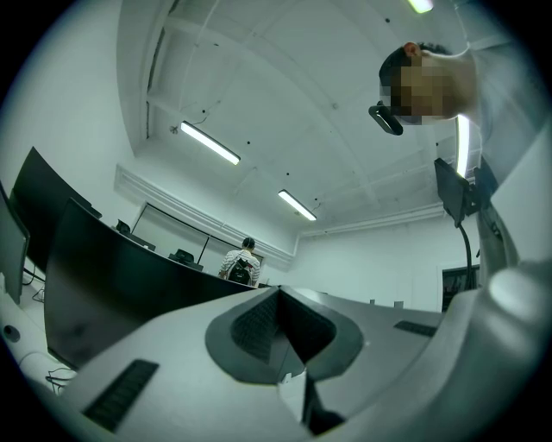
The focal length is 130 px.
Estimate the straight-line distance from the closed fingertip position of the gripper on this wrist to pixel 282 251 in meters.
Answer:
3.52

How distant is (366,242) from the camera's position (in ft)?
8.86

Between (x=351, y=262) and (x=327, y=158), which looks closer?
(x=327, y=158)

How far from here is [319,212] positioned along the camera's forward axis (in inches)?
144.98

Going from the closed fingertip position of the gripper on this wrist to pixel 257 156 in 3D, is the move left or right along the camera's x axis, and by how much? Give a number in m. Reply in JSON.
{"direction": "left", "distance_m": 0.392}

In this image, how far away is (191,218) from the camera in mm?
2616

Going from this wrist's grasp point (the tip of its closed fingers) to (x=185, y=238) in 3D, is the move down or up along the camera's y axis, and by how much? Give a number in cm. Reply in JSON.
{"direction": "down", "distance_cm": 36.3}

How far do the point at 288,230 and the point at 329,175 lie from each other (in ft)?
7.33

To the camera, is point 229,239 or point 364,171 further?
point 229,239

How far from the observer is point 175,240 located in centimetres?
258.1

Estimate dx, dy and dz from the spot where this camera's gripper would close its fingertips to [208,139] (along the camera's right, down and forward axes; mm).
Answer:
(-1055, -1319, 1574)

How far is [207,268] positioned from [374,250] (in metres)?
3.94

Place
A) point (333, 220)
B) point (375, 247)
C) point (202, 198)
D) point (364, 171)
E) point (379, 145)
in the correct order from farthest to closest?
point (333, 220), point (202, 198), point (375, 247), point (364, 171), point (379, 145)

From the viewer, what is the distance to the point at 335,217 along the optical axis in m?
3.57

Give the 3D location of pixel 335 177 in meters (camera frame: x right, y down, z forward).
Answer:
(1.226, -0.914, 2.501)

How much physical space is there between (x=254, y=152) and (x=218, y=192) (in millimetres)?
1418

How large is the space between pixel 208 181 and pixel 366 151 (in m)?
3.49

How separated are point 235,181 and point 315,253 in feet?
9.80

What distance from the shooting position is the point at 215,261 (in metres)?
3.01

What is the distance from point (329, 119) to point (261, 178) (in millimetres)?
1895

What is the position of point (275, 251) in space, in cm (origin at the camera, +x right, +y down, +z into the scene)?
(-1.7, 84.1, 353.3)

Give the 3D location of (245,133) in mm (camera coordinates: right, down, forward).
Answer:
(-560, -1601, 2076)

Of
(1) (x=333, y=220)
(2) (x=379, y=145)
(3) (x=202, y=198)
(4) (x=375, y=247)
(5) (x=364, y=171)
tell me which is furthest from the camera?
(1) (x=333, y=220)

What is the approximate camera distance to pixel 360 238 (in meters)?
2.87

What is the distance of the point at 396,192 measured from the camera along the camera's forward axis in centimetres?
222.5

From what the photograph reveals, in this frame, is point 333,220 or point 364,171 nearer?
point 364,171

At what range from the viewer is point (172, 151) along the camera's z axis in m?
2.53
